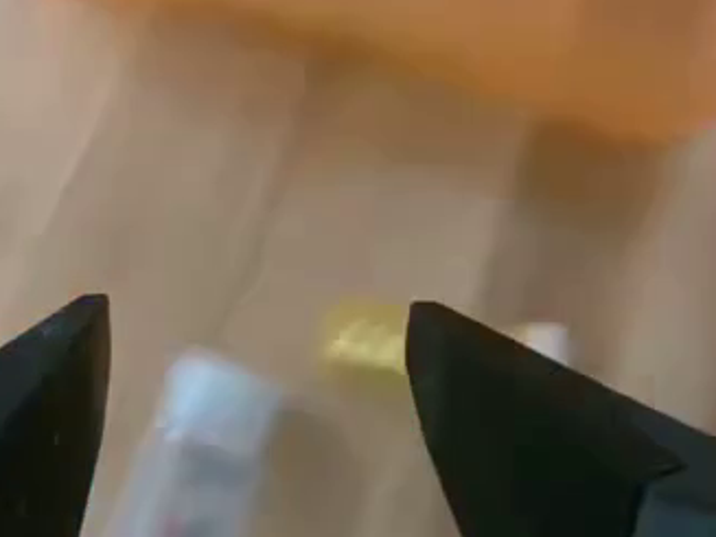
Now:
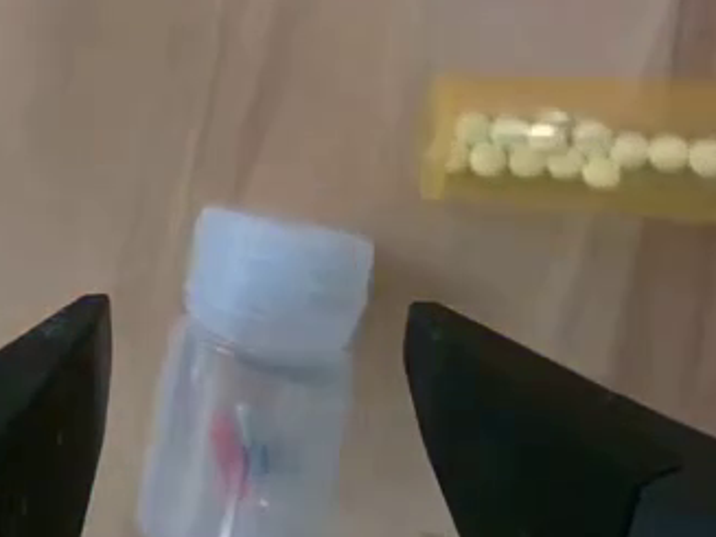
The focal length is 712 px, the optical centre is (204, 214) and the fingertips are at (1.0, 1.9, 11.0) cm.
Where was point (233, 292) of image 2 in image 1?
[187, 403]
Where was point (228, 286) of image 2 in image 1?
[185, 399]
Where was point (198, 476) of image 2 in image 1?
out of view
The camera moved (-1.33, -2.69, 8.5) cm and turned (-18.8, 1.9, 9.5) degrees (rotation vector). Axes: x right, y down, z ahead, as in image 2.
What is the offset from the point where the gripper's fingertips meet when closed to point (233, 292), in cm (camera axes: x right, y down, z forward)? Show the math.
Match in image 1: (187, 403)
Lens distortion: small
Corrected for the turn = (187, 403) rotated by (18.8, -1.9, -9.5) degrees = (176, 168)
Parallax in y = 168 - 292 = -124 px
Pixels from centre = 168 - 214 = -46 px
Depth = (focal length · move down - pixels from centre · move ahead) / parallax = (712 · (-2.69) - (-46) · 8.5) / (-124) = (-1915.28 - (-391)) / (-124) = -1524.28 / (-124) = 12.3 cm
Right of the camera = (x - centre x) · depth / focal length = (233 - 204) · 12.3 / 712 = 0.5 cm
Down from the camera = (y - centre y) · depth / focal length = (292 - 214) · 12.3 / 712 = 1.3 cm
From the fingertips = (right, down, depth) - fingertips = (0.5, 1.3, 12.3) - (1.0, 1.9, 11.0) = (-0.5, -0.6, 1.3) cm
Would closing now pinch that exact spot? maybe
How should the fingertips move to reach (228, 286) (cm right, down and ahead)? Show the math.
Match in image 1: (185, 399)
Lens distortion: small
Corrected for the turn = (185, 399) rotated by (18.8, -1.9, -9.5) degrees = (173, 165)
Parallax in y = 165 - 286 = -121 px
Pixels from centre = 165 - 214 = -49 px
Depth = (focal length · move down - pixels from centre · move ahead) / parallax = (712 · (-2.69) - (-49) · 8.5) / (-121) = (-1915.28 - (-416.5)) / (-121) = -1498.78 / (-121) = 12.4 cm
Right of the camera = (x - centre x) · depth / focal length = (228 - 204) · 12.4 / 712 = 0.4 cm
Down from the camera = (y - centre y) · depth / focal length = (286 - 214) · 12.4 / 712 = 1.3 cm
From the fingertips = (right, down, depth) - fingertips = (0.4, 1.3, 12.4) - (1.0, 1.9, 11.0) = (-0.6, -0.6, 1.4) cm
Would closing now pinch that exact spot? no
